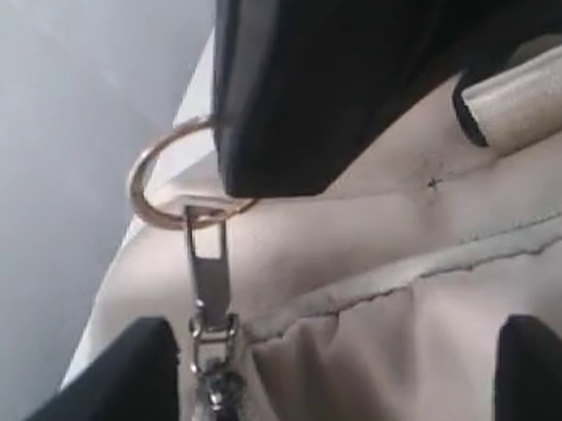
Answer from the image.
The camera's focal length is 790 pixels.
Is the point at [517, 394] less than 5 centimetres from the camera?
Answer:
No.
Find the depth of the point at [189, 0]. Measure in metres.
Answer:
0.626
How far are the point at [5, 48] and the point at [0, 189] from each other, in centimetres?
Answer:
9.0
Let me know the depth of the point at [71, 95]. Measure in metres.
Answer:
0.548
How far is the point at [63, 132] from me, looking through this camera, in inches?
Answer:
21.4
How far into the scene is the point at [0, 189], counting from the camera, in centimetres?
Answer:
51.0
